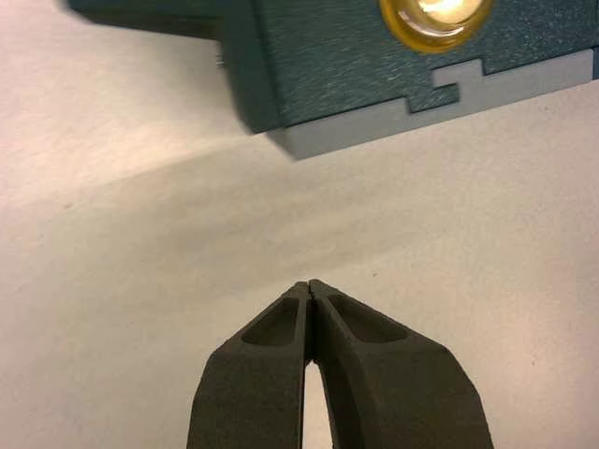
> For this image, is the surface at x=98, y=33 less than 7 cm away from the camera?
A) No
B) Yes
A
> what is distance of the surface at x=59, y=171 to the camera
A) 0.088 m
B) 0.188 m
B
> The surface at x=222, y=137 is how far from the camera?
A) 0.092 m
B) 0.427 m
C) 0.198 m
C
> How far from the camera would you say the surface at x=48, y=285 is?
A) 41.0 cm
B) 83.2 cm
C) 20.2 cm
C
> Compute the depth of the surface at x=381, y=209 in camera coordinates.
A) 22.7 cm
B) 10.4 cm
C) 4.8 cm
A
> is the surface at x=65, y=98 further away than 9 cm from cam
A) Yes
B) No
A
